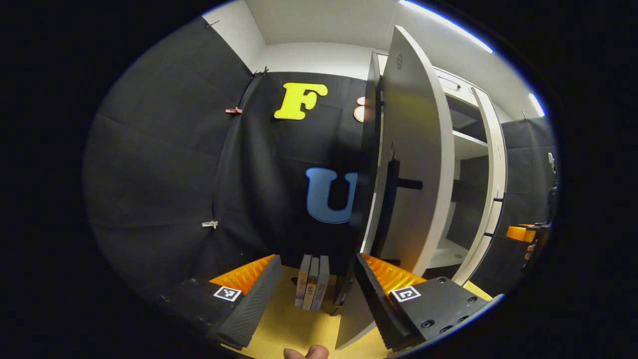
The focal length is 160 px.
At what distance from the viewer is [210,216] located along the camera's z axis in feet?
2.276

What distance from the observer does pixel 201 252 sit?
0.585m

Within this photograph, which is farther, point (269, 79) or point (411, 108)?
point (269, 79)

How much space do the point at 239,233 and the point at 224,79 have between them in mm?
1007

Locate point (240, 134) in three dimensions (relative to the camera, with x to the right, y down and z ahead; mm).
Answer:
(-443, -306, 804)

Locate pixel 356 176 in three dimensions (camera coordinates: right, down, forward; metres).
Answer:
(0.202, -0.028, 0.832)

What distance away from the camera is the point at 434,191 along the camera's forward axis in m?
0.128

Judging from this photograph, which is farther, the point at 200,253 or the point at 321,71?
the point at 321,71

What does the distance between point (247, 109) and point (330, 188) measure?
73.4cm

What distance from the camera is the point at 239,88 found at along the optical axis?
0.764 m

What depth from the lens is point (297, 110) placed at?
85.5 cm

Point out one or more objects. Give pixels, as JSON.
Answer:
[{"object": "yellow table", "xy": [289, 324]}]

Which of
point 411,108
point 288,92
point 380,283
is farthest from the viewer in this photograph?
point 288,92

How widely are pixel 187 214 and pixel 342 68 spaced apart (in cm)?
145.8

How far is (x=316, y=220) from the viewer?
0.824m

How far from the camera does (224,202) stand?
764 millimetres

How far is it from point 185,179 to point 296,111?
72.6 cm

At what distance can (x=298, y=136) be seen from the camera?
0.845m
